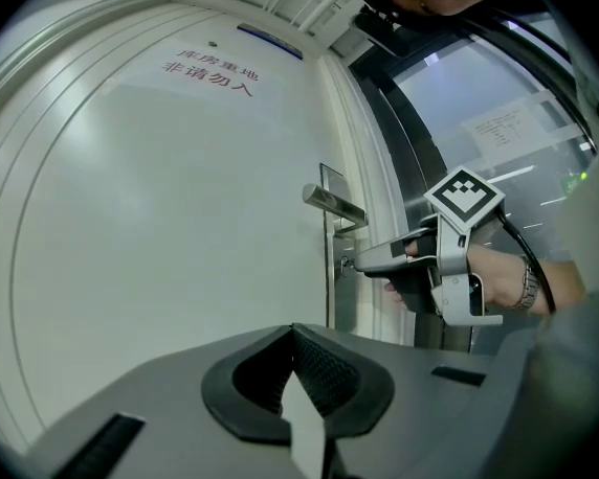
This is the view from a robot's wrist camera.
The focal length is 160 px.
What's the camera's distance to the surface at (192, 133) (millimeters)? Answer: 163
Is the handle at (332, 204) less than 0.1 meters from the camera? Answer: no
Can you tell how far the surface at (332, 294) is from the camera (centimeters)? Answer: 24.2
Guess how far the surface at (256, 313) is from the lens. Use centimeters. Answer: 17.0
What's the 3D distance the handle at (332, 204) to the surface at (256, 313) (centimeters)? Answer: 16.0
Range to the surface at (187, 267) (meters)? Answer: 0.138
